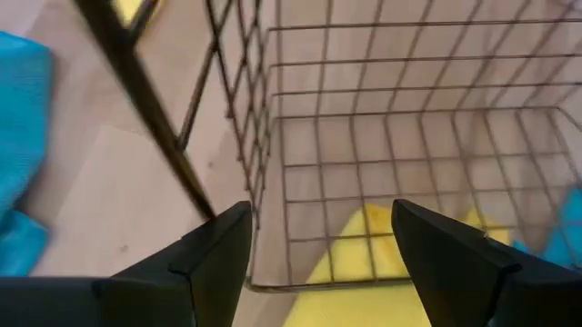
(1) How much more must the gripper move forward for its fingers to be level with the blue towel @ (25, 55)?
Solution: 5.7 in.
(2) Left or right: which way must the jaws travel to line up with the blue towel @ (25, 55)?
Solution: Left.
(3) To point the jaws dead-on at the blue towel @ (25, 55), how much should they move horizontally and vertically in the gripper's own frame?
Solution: Left 8.6 in, up 2.3 in.
